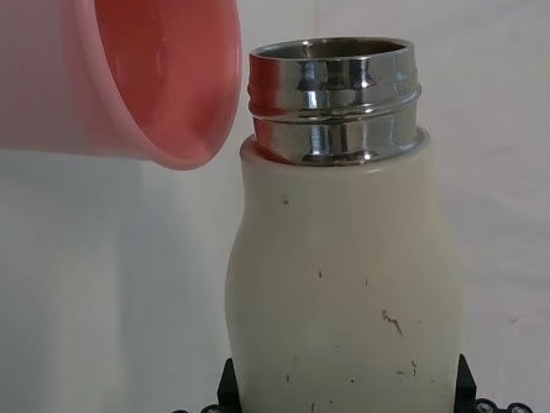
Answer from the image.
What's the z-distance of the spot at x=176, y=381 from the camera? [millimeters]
Approx. 271 millimeters.
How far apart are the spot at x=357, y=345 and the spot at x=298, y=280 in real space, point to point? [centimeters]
Approx. 2.2 centimeters.
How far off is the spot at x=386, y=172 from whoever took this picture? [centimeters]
Approx. 10.7 centimeters.
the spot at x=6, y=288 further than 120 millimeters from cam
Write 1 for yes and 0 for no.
1
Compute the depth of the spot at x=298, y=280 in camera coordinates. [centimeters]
Approx. 11.6 centimeters.
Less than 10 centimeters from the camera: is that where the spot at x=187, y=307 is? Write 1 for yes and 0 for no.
0
